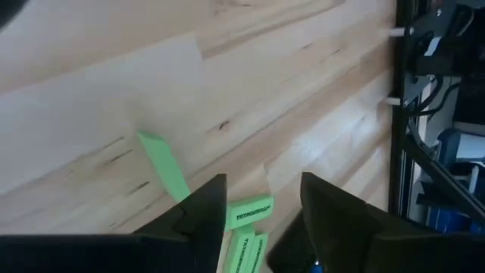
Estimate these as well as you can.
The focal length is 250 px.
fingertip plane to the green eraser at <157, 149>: 2 in
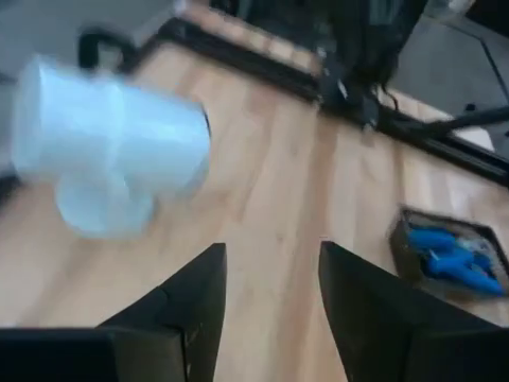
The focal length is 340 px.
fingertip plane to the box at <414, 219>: 13 in
